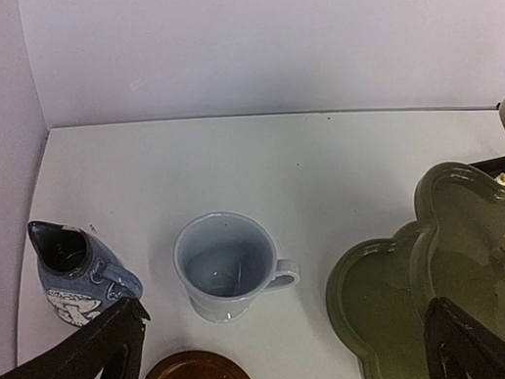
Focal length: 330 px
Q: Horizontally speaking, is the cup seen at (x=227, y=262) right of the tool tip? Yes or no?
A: No.
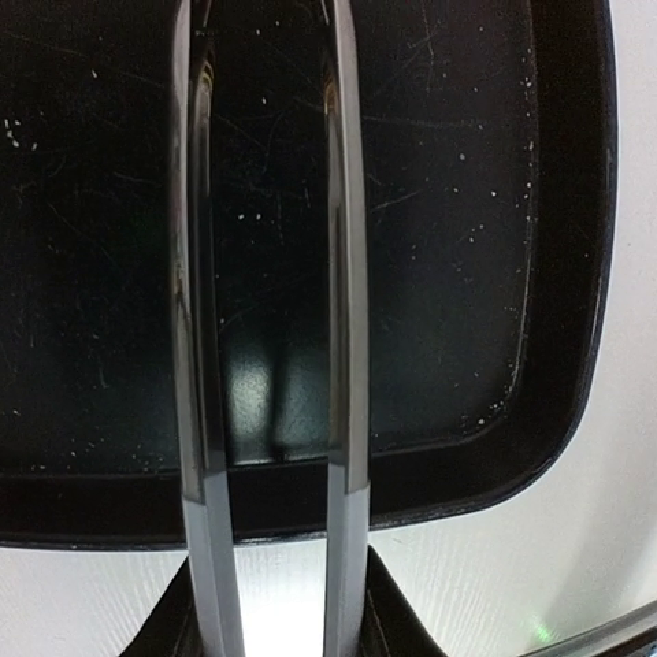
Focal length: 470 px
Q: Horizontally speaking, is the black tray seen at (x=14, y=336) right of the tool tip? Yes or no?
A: No.
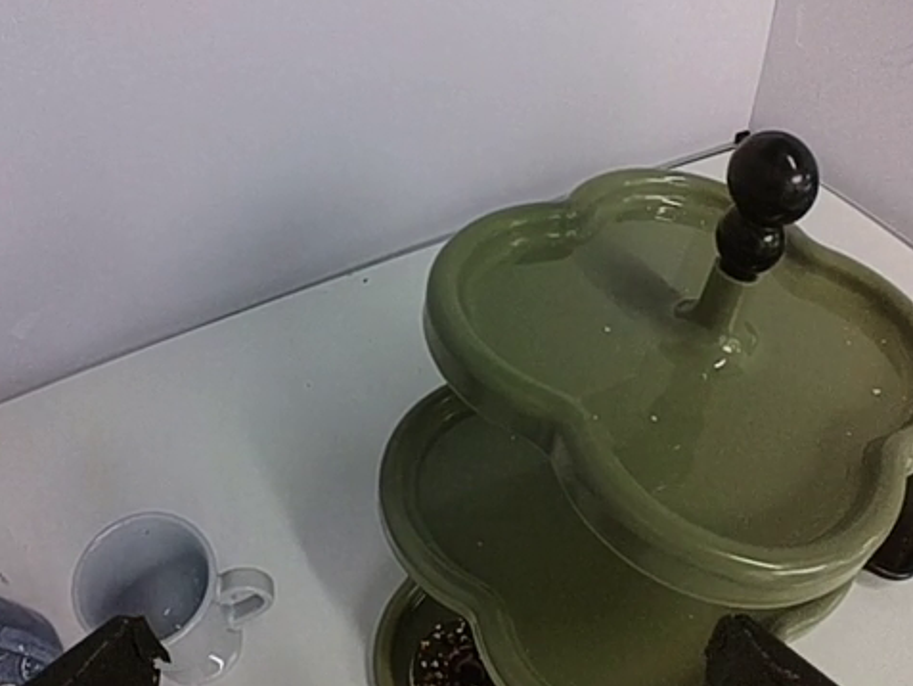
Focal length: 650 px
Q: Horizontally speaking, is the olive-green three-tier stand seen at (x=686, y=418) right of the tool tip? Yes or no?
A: Yes.
